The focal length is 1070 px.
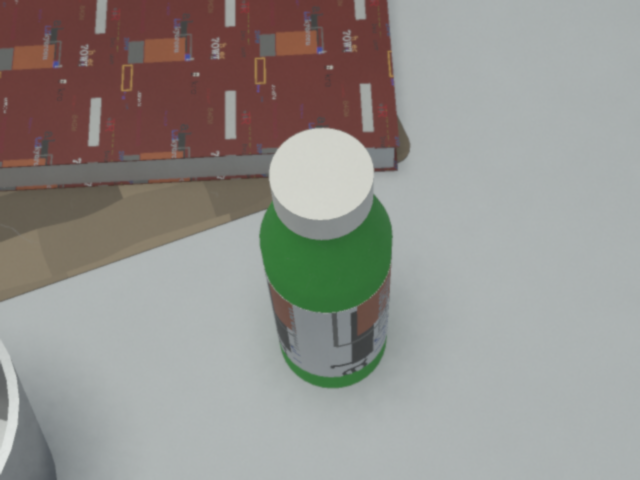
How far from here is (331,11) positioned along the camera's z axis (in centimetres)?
47.2

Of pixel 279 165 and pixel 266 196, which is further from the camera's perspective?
pixel 266 196

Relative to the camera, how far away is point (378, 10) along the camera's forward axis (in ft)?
1.546

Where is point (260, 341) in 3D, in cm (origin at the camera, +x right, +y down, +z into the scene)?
(-2.4, 4.1, 43.0)

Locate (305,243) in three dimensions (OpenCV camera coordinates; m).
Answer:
(-0.004, 0.001, 0.319)

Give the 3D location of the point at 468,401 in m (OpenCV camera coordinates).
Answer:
(0.058, 0.063, 0.417)

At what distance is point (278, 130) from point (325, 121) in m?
0.020

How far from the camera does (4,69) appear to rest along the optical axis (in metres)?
0.465

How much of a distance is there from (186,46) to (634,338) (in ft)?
0.735

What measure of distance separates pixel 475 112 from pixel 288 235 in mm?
179

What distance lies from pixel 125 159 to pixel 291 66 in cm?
8.1

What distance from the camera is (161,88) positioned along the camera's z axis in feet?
1.502

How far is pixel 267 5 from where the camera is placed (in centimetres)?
47.5

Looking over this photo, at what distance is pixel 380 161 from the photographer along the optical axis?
0.455 meters

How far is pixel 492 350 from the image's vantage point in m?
0.425

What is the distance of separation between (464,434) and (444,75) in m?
0.164

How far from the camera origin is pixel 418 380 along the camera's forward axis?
42.1 cm

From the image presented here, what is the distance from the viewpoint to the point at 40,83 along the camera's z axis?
18.15 inches

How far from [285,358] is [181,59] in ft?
0.458

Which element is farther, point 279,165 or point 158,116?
point 158,116
